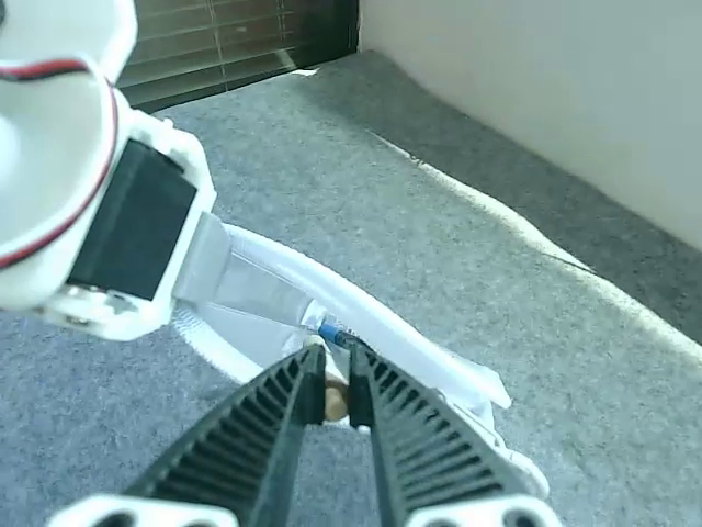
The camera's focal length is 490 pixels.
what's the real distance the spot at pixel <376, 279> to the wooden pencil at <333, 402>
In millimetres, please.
Roughly 268 mm
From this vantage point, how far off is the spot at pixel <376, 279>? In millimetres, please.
Roughly 395 mm
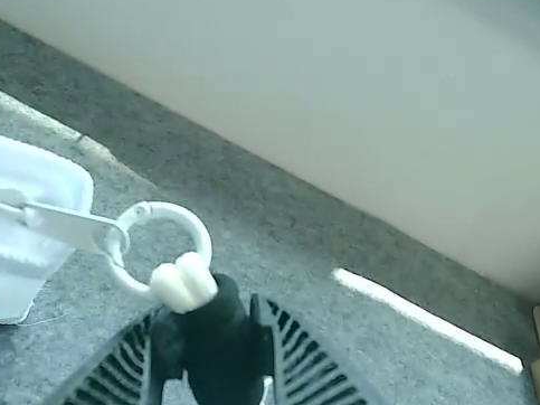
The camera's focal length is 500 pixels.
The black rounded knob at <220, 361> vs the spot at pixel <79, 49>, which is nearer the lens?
The black rounded knob at <220, 361>
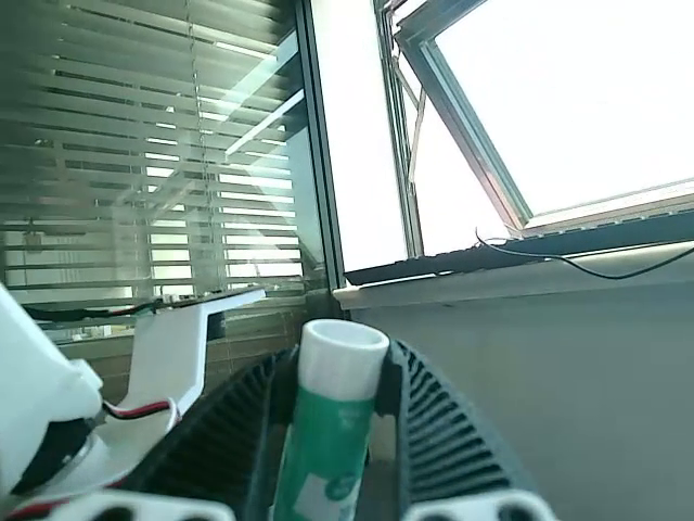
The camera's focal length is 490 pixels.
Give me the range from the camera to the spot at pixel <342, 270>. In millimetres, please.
Roughly 746 mm
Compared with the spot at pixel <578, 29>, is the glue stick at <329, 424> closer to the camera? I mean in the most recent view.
Yes
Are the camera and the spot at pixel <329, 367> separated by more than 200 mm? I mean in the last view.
No
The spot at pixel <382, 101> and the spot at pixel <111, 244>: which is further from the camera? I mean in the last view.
The spot at pixel <382, 101>
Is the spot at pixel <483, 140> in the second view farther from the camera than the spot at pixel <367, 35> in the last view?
No
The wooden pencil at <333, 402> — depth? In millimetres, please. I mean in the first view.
Roughly 129 mm
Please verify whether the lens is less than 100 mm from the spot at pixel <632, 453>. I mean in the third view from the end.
No
